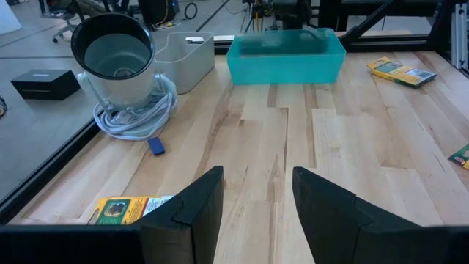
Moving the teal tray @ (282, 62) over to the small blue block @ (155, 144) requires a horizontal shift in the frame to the left.
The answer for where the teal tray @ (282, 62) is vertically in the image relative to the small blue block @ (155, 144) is up.
